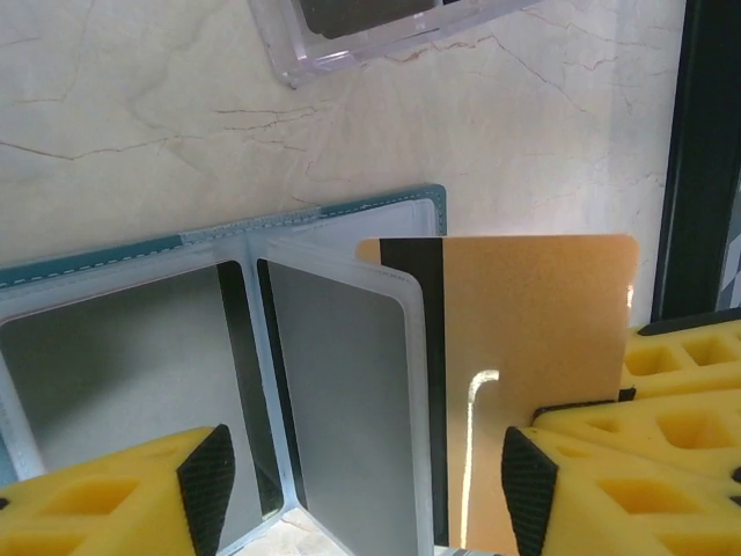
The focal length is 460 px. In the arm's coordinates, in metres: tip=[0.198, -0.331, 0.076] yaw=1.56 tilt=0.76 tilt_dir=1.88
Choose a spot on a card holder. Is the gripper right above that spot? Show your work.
Card holder: at (252, 327)
Spot straight below the gripper: (248, 374)
Offset right in the picture ~ 0.002 m
Offset up in the picture ~ 0.013 m
Picture right, in the arm's axes = (cos(yaw), sin(yaw)) = (cos(1.56), sin(1.56)) = (0.011, 1.000)
Picture up, in the arm's axes = (-sin(yaw), cos(yaw)) = (-1.000, 0.011)
Move = offset right * picture right + offset up * picture up = 0.002 * (0.011, 1.000) + 0.013 * (-1.000, 0.011) = (-0.013, 0.002) m
New position = tip + move = (0.198, -0.331) + (-0.013, 0.002) = (0.185, -0.329) m
Length of the move = sqrt((-0.013)**2 + 0.002**2) = 0.013 m
Lined up (within 0.02 m)? 0.013 < 0.02, so yes
